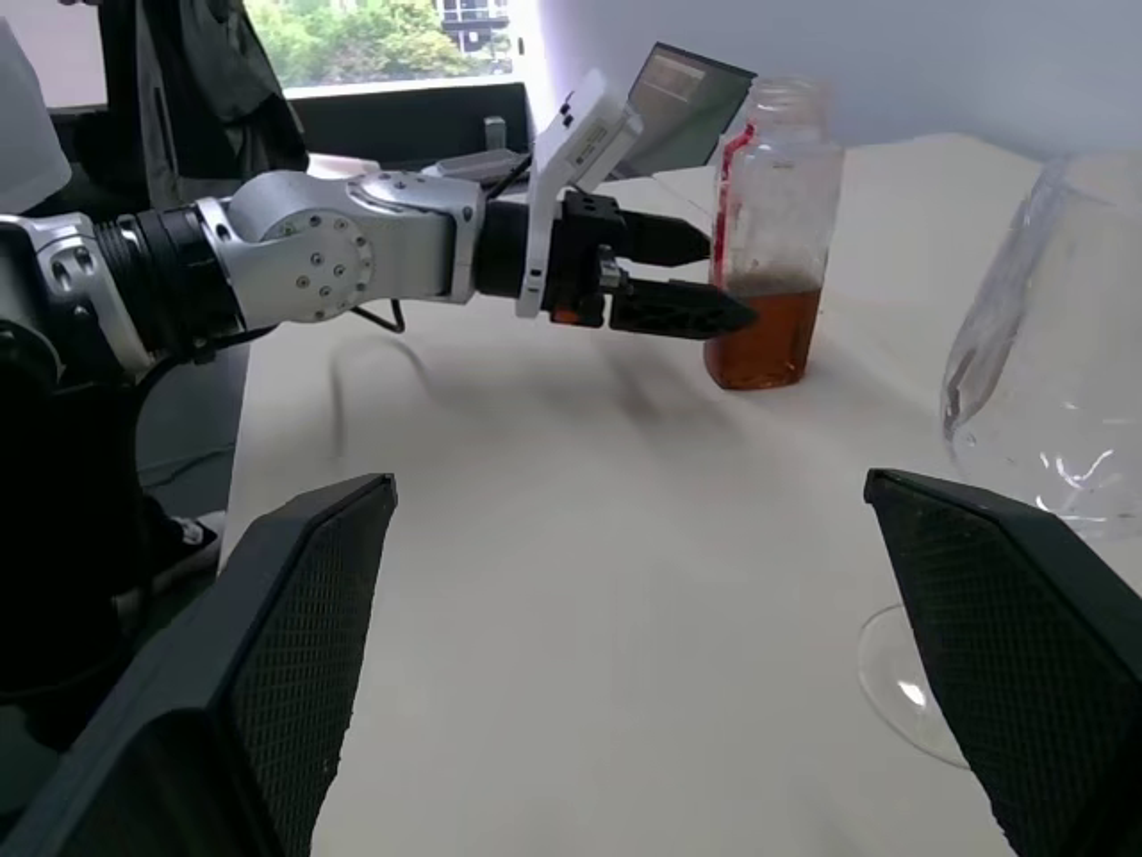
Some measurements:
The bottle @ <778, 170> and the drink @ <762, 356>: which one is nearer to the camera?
bottle

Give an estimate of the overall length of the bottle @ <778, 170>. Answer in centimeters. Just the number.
16.6

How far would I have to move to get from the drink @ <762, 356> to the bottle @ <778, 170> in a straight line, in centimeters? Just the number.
10.7

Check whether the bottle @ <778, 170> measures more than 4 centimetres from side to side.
Yes.

